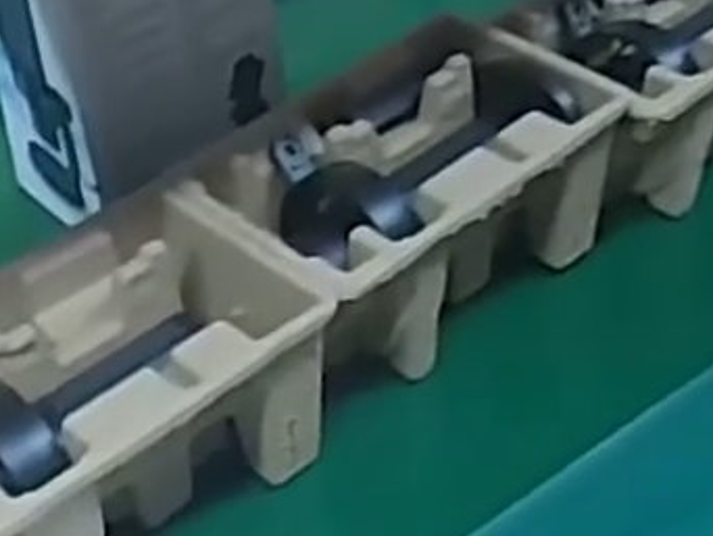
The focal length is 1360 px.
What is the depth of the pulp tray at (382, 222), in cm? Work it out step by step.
Edge pixels: (316, 290), (605, 79)
Real span ~ 20.2 cm
Apparent span = sqrt((605 - 316)**2 + (290 - 79)**2) = 358 px
Depth = focal length * real span / apparent span = 1360 * 20.2 / 358 = 76.7 cm
